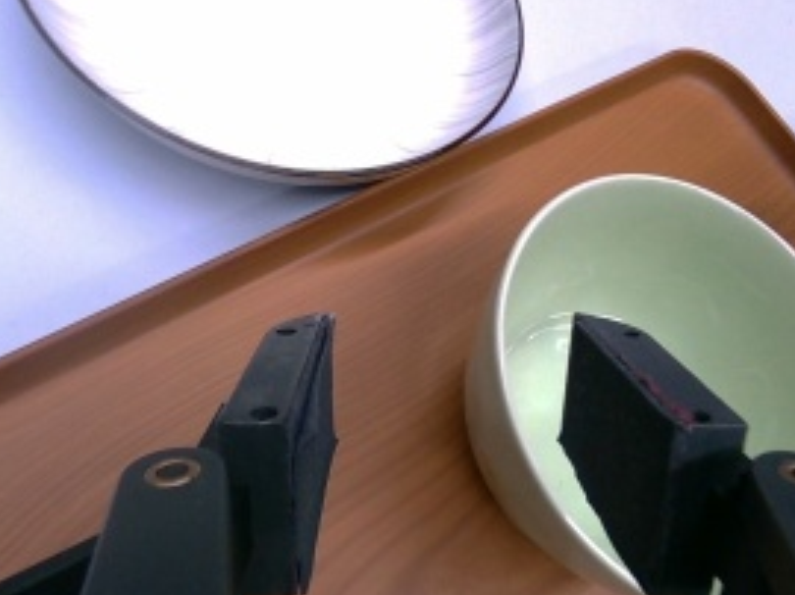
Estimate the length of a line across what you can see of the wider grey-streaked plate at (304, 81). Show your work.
True span ≈ 14.7 cm
Edge pixels: (92, 83), (510, 83)
Span in pixels = 510 - 92 = 418 px
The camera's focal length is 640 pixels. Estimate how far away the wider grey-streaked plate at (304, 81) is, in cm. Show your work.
Depth = focal length * true span / span in pixels = 640 * 14.7 / 418 = 22.5 cm
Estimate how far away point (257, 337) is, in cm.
20.4
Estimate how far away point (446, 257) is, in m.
0.235
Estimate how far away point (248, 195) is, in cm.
22.3
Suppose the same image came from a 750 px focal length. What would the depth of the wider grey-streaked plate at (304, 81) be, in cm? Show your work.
Depth = focal length * true span / span in pixels = 750 * 14.7 / 418 = 26.4 cm
